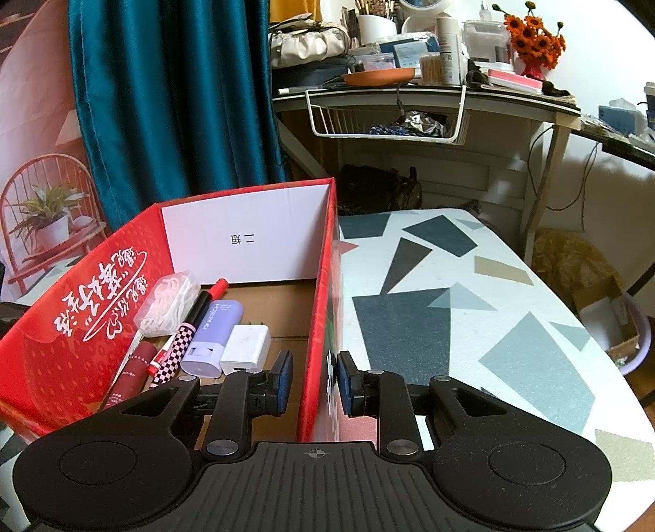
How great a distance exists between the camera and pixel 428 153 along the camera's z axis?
980mm

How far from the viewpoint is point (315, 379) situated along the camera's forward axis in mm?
100

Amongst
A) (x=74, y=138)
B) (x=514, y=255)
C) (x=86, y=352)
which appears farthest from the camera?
(x=74, y=138)

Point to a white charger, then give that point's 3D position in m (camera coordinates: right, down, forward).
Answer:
(246,348), at (-0.058, 0.053, 0.257)

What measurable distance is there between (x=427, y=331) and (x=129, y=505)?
28.7cm

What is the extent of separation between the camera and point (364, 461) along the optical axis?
0.054 meters

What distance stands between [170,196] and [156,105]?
189mm

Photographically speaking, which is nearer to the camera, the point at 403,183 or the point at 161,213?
the point at 161,213

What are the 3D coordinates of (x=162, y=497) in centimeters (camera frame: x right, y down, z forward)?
(-2.7, 3.7, 4.0)

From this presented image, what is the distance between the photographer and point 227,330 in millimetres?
278

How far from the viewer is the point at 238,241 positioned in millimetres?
345

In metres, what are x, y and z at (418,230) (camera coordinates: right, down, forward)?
(0.171, -0.093, 0.475)

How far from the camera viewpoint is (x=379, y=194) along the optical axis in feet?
3.007

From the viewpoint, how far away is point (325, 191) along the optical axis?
314 millimetres

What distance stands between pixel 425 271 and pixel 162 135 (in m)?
0.516

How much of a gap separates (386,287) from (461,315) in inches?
3.76

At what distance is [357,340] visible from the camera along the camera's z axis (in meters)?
0.288

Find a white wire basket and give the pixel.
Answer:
[389, 119]

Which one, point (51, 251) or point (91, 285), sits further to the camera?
point (51, 251)
